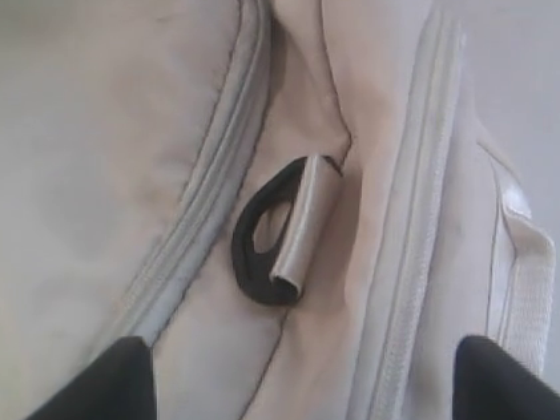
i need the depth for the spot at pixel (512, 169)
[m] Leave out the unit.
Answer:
0.341
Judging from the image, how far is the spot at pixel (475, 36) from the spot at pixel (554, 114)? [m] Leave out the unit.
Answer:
0.063
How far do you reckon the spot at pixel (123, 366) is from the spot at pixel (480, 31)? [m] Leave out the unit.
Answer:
0.328
